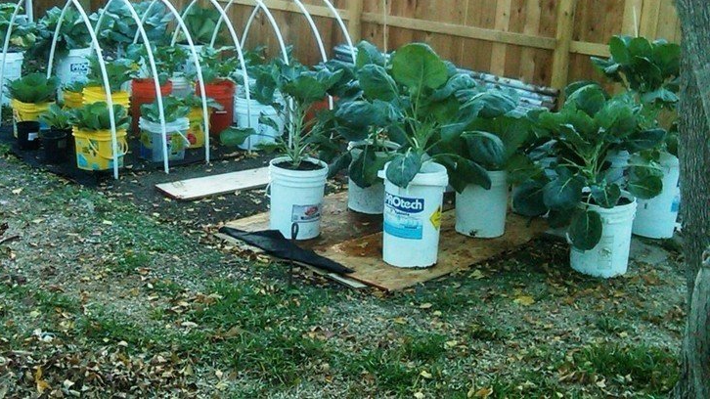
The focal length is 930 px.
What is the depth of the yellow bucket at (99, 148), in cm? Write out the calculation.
Edge pixels: (74, 148), (127, 148)
Real size ≈ 32.7 cm
Size in pixels = 127 - 74 = 53 px
Distance from the camera = focal length * real size / size in pixels = 930 * 32.7 / 53 = 573.8 cm
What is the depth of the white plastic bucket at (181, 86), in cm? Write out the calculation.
Edge pixels: (182, 75), (182, 98)
Real size ≈ 17.0 cm
Size in pixels = 98 - 75 = 23 px
Distance from the camera = focal length * real size / size in pixels = 930 * 17.0 / 23 = 687.4 cm
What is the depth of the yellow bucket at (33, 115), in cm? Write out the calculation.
Edge pixels: (10, 104), (52, 104)
Real size ≈ 28.8 cm
Size in pixels = 52 - 10 = 42 px
Distance from the camera = focal length * real size / size in pixels = 930 * 28.8 / 42 = 637.7 cm
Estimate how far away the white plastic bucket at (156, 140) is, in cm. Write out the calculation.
Edge pixels: (139, 140), (188, 140)
Real size ≈ 32.2 cm
Size in pixels = 188 - 139 = 49 px
Distance from the camera = focal length * real size / size in pixels = 930 * 32.2 / 49 = 611.1 cm
